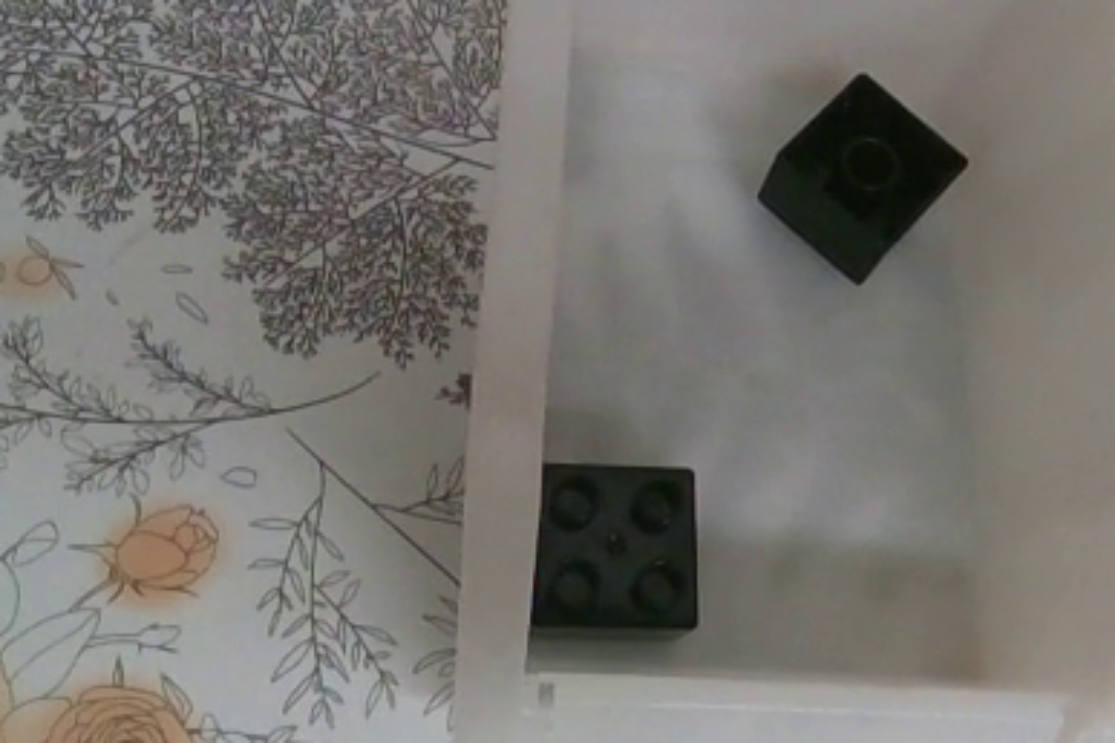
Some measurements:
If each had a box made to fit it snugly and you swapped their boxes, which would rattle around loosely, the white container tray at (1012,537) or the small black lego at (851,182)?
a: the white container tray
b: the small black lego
b
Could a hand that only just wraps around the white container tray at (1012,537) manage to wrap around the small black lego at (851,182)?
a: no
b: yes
b
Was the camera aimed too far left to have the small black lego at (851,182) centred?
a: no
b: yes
b
